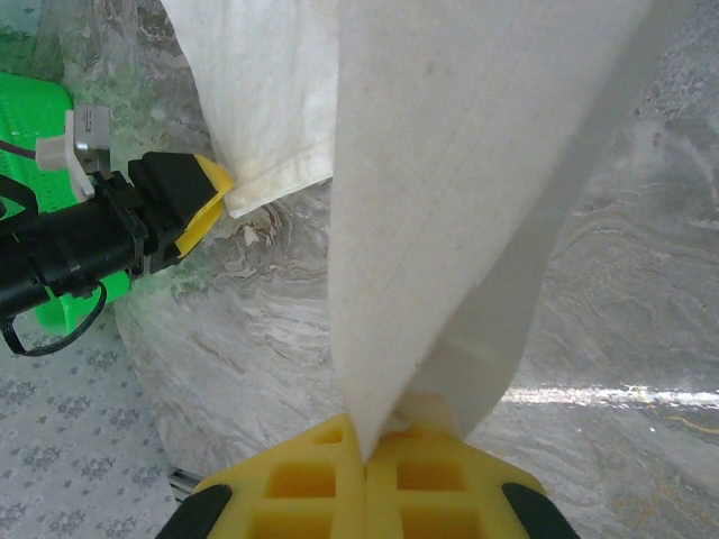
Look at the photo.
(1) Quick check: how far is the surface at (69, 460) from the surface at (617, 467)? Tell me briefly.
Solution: About 838 millimetres apart.
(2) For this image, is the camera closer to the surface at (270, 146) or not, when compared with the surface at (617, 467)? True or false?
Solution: False.
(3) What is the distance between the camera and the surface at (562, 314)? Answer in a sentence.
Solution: The depth is 213 millimetres.
